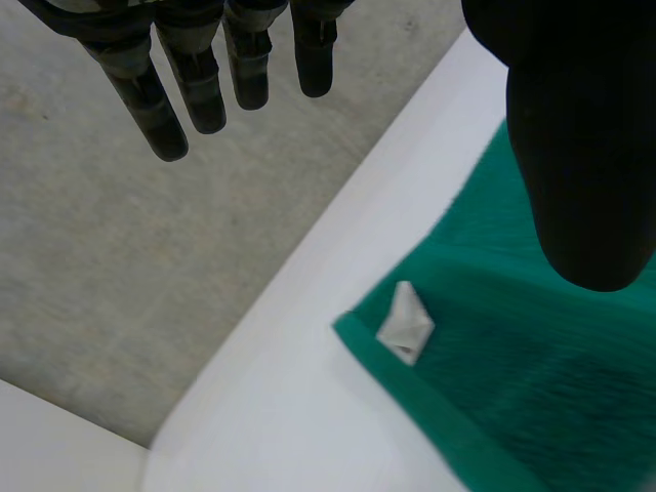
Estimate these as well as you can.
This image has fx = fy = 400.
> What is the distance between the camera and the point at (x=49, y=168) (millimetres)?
529 mm
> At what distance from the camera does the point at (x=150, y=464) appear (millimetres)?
549 mm
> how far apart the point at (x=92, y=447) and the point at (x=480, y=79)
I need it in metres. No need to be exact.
0.68 m
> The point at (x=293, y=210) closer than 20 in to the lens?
no
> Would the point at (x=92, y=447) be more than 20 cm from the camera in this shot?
yes
